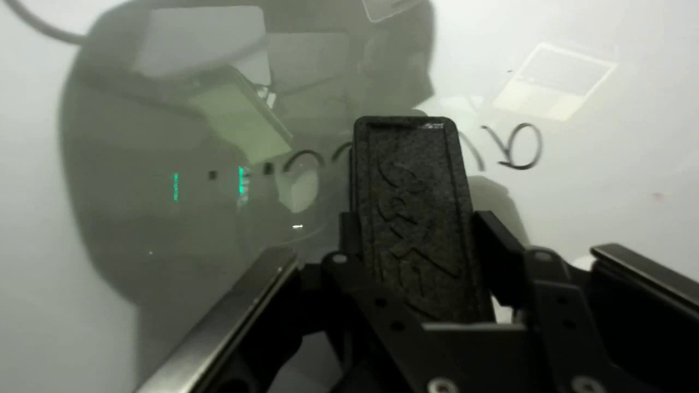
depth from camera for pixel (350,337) It's 10.2 centimetres away.
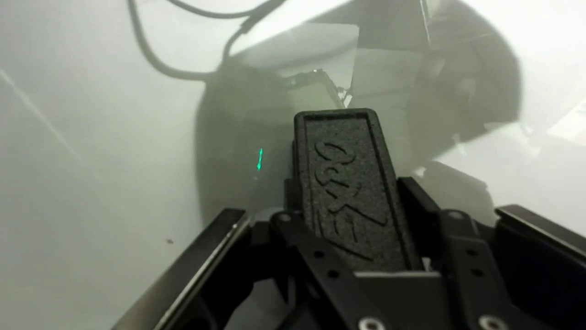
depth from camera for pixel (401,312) It's 8.2 centimetres away.
